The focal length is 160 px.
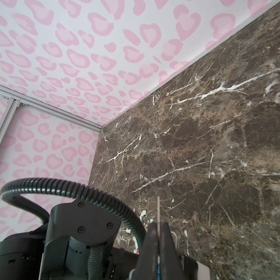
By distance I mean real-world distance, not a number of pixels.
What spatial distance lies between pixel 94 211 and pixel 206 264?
220mm

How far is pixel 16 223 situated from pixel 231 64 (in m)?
0.941

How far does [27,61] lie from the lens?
0.616m

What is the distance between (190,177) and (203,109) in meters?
0.150

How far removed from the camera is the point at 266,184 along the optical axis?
0.217m

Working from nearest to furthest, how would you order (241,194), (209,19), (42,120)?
(241,194), (209,19), (42,120)

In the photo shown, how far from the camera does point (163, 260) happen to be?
63mm

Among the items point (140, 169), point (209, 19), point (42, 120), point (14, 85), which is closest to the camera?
point (209, 19)

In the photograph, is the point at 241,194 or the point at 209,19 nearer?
the point at 241,194

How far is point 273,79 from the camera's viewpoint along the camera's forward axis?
24.9cm

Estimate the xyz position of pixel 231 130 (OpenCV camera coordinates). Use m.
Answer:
(0.176, -0.016, 0.286)

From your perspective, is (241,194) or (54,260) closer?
(54,260)

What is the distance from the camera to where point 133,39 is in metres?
0.454

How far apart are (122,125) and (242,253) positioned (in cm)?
57.7

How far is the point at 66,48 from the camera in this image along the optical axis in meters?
0.530

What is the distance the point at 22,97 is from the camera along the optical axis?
2.616 feet

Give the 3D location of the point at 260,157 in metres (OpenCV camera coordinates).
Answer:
(0.194, 0.027, 0.233)

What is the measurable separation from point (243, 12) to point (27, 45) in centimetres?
62.8

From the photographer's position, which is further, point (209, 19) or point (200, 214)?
point (209, 19)

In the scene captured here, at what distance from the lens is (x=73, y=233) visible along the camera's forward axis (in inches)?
6.06

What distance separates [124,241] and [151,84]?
491 mm

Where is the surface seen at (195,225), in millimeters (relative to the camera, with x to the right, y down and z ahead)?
(109, 154, 293)

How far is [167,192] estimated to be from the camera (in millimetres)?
376
